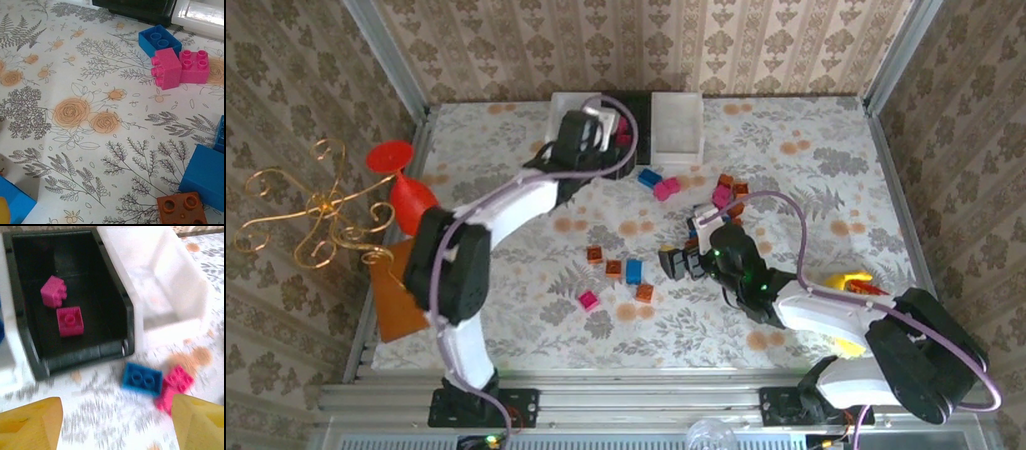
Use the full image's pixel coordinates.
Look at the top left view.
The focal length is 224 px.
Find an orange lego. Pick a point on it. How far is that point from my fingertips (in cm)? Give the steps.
Where the fingertips would meet: pixel (119, 207), depth: about 9.3 cm
Orange lego: pixel (183, 217), depth: about 15.8 cm
Ahead = object depth - fingertip depth = 15.8 - 9.3 = 6.5 cm
Right of the fingertips: about 4.7 cm
Down from the fingertips: about 3.2 cm
Straight-line distance = sqrt(ahead^2 + right^2 + down^2) = sqrt(6.5^2 + 4.7^2 + 3.2^2) = 8.6 cm
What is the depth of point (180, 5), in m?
0.264
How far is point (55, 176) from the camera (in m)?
0.206
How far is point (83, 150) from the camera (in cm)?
21.8
